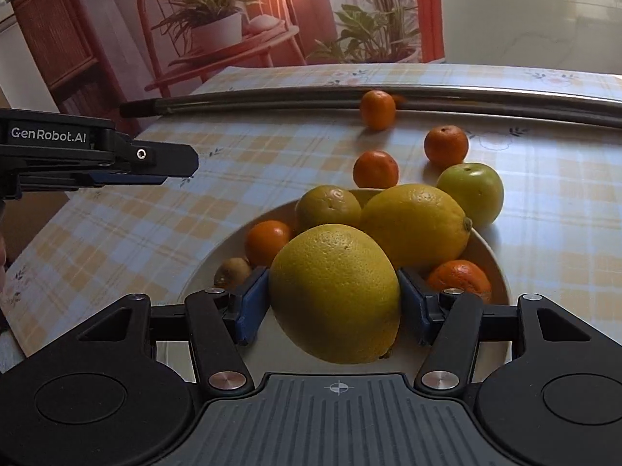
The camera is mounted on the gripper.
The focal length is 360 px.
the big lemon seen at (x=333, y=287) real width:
43 mm
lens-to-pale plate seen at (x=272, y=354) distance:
195 mm
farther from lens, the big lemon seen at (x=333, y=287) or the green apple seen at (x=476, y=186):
the green apple
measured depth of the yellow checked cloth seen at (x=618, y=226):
201 mm
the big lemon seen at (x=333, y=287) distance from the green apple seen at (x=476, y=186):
143 mm
